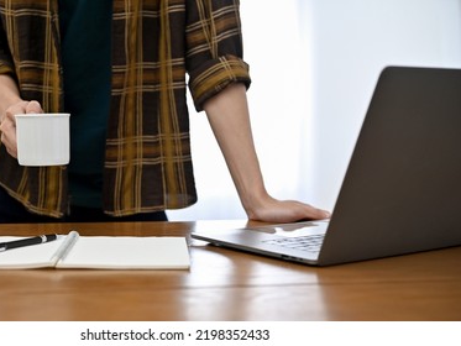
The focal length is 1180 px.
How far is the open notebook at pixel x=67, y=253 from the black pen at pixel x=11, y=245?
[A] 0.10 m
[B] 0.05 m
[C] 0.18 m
[A] 0.10 m
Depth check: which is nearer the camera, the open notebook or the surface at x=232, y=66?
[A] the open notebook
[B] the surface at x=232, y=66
[A] the open notebook
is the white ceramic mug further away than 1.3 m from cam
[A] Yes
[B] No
[A] Yes
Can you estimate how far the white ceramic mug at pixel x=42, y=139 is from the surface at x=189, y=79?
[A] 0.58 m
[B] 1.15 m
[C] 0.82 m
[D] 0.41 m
[A] 0.58 m
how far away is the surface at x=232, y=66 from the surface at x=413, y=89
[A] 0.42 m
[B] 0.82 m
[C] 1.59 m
[B] 0.82 m
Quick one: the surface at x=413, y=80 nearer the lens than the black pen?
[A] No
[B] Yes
[B] Yes
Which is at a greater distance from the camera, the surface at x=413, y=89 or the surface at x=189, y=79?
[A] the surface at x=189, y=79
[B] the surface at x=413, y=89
[A] the surface at x=189, y=79
